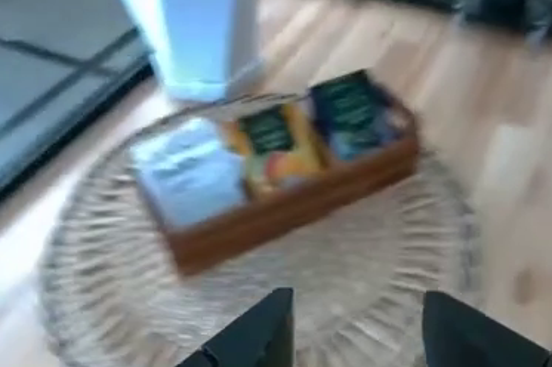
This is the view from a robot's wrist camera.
Does the end effector need a leftward or rightward shift to align with the wooden box near (234, 231)?
left
What's the depth of the wooden box near (234, 231) in this frame in cm?
38.8 centimeters
